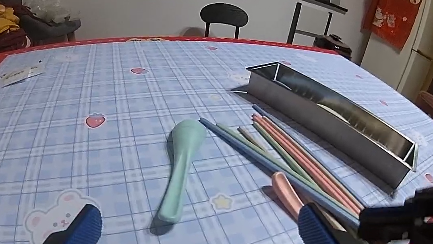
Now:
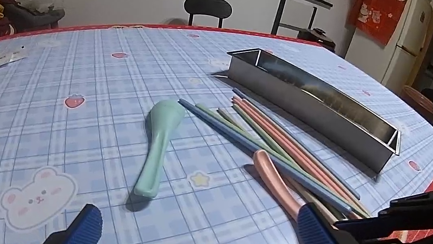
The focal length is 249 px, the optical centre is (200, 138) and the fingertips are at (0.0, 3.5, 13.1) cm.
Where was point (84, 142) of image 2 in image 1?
[106, 164]
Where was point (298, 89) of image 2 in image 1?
[316, 105]
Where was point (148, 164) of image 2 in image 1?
[171, 188]
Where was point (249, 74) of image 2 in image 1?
[269, 90]
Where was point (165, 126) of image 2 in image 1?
[187, 147]
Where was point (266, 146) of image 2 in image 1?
[285, 166]
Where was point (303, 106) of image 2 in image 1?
[321, 122]
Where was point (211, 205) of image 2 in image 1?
[232, 227]
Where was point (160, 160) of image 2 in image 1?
[183, 183]
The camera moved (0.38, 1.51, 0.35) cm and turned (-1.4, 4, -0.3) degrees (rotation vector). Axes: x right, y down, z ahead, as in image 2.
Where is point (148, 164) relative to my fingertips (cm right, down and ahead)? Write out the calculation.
Match in image 1: (171, 188)
Lens distortion: small
With the camera's turn undone = (171, 188) rotated by (1.4, -4, 0.3) degrees = (153, 182)
Shift in y = 182 - 164 = 18 px
Pixels from centre = 182 - 138 = 44 px
Depth = (focal length · move down - pixels from centre · move ahead) / shift = (249 · 1.51 - 44 · 0.35) / 18 = (375.99 - 15.4) / 18 = 360.59 / 18 = 20.0 cm
Right of the camera = (x - centre x) · depth / focal length = (148 - 200) · 20.0 / 249 = -4.2 cm
Down from the camera = (y - centre y) · depth / focal length = (164 - 138) · 20.0 / 249 = 2.1 cm
From the fingertips = (right, down, depth) - fingertips = (-4.2, 2.1, 20.0) - (0.0, 3.5, 13.1) = (-4.2, -1.4, 6.9) cm
Between the fingers? no
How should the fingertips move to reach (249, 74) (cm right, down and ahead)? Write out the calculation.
Match in image 1: (269, 90)
Lens distortion: small
With the camera's turn undone = (269, 90) rotated by (1.4, -4, 0.3) degrees = (251, 85)
Shift in y = 85 - 74 = 11 px
Pixels from centre = 85 - 138 = -53 px
Depth = (focal length · move down - pixels from centre · move ahead) / shift = (249 · 1.51 - (-53) · 0.35) / 11 = (375.99 - (-18.55)) / 11 = 394.54 / 11 = 35.9 cm
Right of the camera ≈ 7.3 cm
Down from the camera ≈ -9.4 cm
From the fingertips = (right, down, depth) - fingertips = (7.3, -9.4, 35.9) - (0.0, 3.5, 13.1) = (7.3, -12.9, 22.8) cm
Between the fingers? no
